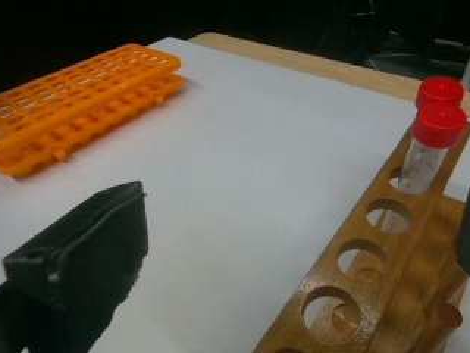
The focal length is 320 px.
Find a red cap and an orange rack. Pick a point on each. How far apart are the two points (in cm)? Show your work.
Red cap: pixel (441, 121), depth: about 13.8 cm
Orange rack: pixel (58, 112), depth: about 34.4 cm
Gap across the image: about 30.7 cm
Depth gap = 34.4 - 13.8 = 20.6 cm
Total distance = sqrt(gap across the image^2 + depth gap^2) = sqrt(30.7^2 + 20.6^2) = 37.0 cm
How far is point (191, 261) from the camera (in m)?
0.25
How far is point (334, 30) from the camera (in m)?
1.51
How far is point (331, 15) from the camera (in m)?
1.45
